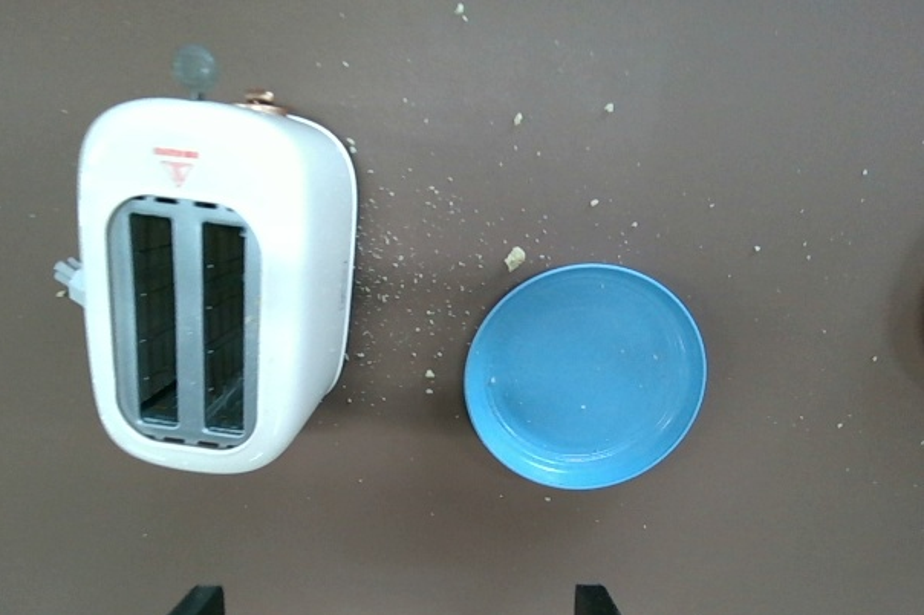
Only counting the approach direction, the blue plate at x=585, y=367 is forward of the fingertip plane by thirty-four centimetres.
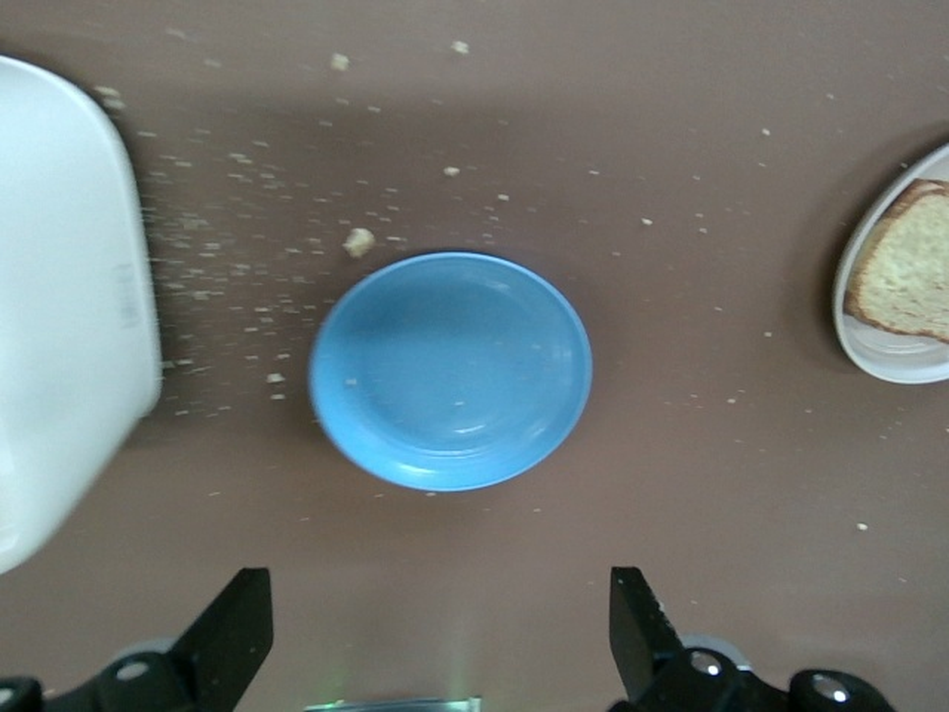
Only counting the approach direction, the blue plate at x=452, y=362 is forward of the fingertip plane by twenty-six centimetres.
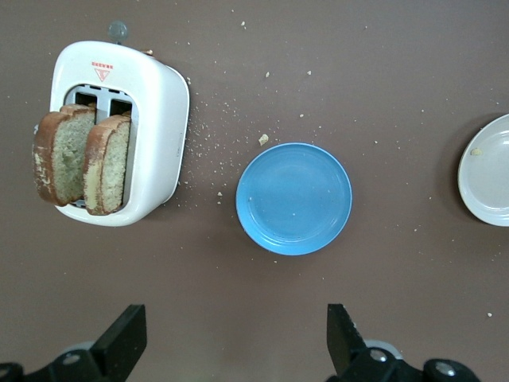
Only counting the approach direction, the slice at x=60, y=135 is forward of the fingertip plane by sixteen centimetres.
